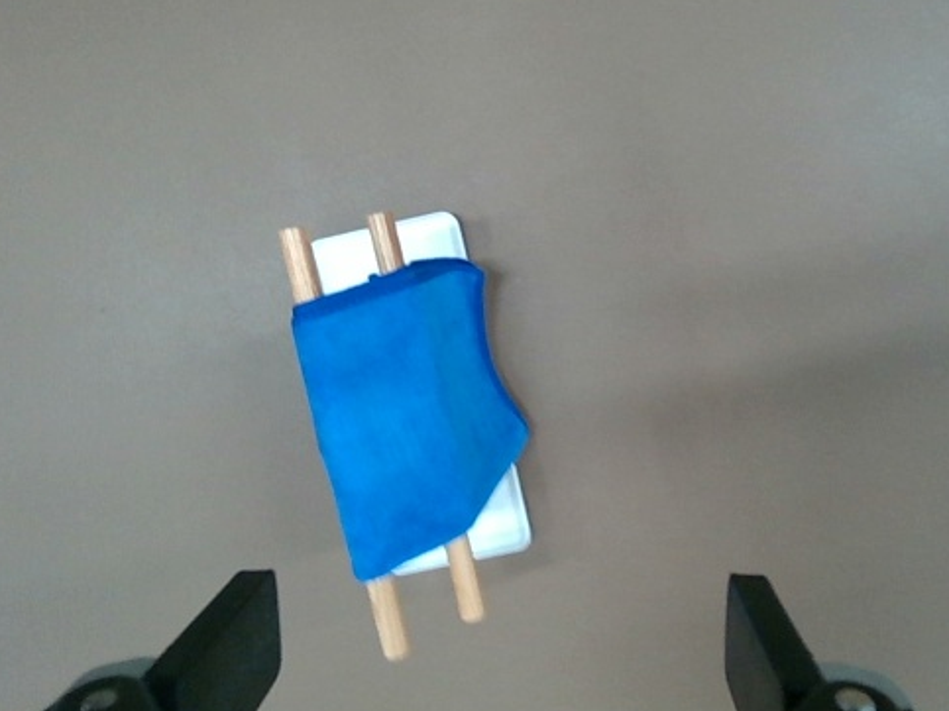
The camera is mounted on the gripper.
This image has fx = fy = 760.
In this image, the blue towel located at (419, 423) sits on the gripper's left.
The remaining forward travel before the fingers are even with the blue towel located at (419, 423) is 26 cm.
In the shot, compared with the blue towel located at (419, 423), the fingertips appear lower.
